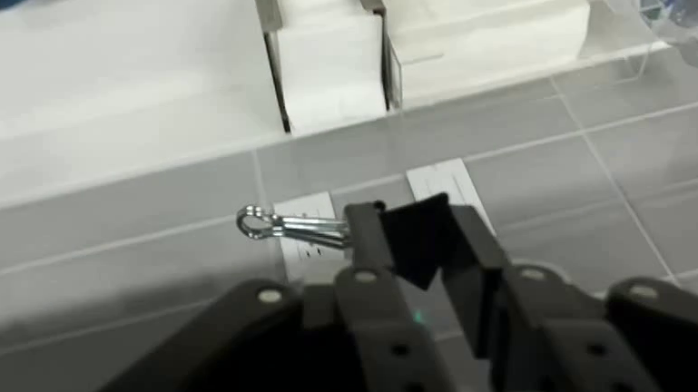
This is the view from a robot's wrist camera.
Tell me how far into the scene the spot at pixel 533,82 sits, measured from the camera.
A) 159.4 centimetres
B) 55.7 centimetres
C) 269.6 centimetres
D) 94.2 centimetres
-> D
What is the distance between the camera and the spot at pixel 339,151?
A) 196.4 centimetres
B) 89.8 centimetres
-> B
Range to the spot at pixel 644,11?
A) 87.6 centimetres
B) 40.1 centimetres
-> A
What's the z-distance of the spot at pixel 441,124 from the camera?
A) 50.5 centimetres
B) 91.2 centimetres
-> B
